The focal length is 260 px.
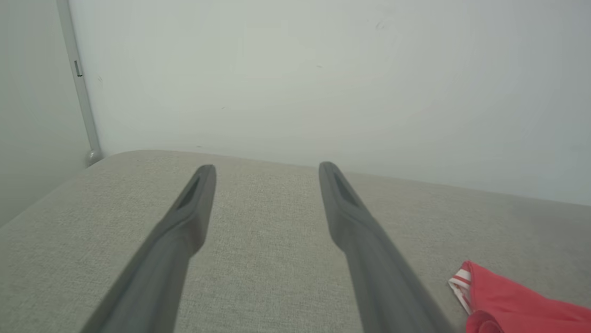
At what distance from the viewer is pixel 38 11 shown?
17.38 inches

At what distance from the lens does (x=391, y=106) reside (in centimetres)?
58.9

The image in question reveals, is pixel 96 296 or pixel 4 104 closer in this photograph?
pixel 96 296

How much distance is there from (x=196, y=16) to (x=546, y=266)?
27.33 inches

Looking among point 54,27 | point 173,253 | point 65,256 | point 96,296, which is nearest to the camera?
point 173,253

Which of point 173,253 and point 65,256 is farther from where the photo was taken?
point 65,256

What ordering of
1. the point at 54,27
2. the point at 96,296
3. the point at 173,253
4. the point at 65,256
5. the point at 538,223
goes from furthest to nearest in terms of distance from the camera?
the point at 54,27, the point at 538,223, the point at 65,256, the point at 96,296, the point at 173,253

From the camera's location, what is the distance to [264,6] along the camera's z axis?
1.663ft

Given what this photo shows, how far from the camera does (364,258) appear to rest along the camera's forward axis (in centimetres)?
7.1

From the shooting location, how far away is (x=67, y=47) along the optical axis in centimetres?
52.3

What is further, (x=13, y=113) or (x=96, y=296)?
(x=13, y=113)

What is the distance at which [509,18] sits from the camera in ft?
1.64

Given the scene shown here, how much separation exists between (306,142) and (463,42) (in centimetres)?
38.2

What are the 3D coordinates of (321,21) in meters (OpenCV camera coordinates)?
(0.053, -0.292, 0.516)

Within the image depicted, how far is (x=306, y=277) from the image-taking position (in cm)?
26.6

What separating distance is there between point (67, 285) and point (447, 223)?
44.3 cm

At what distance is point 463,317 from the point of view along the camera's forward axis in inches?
9.90

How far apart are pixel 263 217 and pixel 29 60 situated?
553mm

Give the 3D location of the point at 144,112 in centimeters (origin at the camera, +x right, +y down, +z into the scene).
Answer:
(-37.8, -13.5, 62.9)

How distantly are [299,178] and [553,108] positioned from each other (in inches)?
23.50

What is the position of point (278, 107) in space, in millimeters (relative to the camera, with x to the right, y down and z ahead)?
(-40, -137, 604)

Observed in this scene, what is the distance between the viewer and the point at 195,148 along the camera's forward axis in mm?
669

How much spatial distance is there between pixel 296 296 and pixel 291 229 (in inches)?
3.50
